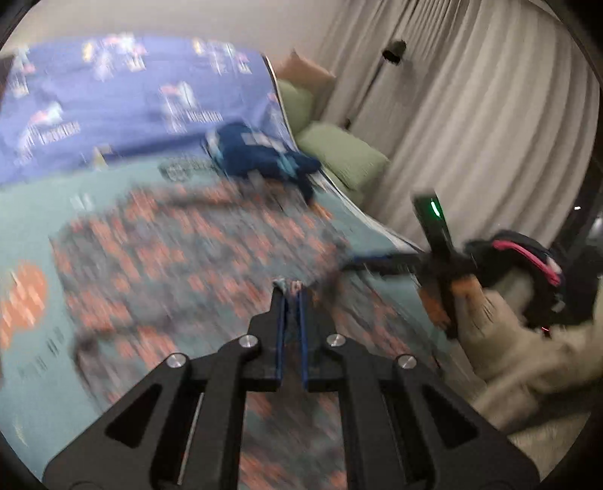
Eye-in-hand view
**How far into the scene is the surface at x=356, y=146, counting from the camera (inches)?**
47.9 inches

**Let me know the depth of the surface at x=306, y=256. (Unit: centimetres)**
37.9 centimetres

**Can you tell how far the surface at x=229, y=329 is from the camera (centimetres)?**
23.0 centimetres

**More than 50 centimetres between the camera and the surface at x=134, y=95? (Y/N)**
Y

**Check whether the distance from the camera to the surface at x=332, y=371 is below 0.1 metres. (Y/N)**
Y

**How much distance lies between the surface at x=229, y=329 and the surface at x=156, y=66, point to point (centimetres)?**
110.2 centimetres

